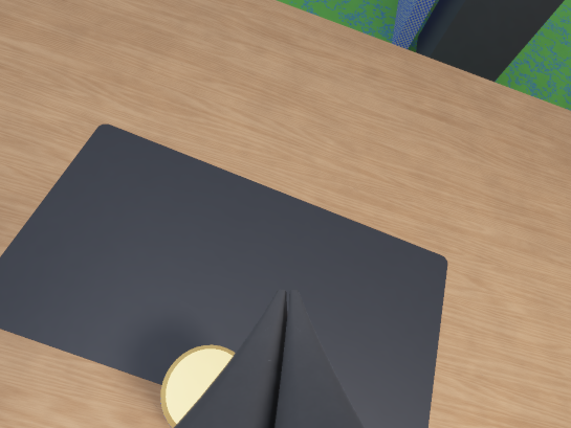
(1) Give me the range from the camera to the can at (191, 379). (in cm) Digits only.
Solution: 34.9
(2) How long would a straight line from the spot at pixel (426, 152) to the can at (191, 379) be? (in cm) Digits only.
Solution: 50.9
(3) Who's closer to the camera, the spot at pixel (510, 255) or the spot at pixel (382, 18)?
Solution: spot at pixel (510, 255)
